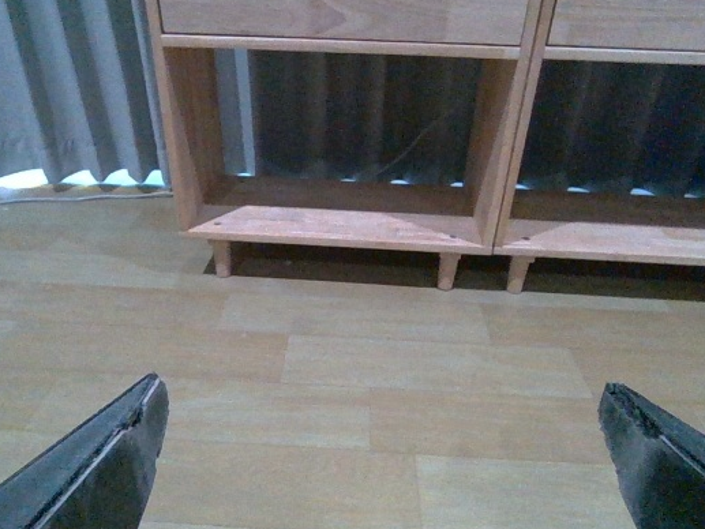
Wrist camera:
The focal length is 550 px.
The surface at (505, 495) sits 706 millimeters from the camera.
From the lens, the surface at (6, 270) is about 1123 millimeters away.
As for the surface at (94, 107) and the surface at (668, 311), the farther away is the surface at (94, 107).
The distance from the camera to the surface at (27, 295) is 1053 millimeters.
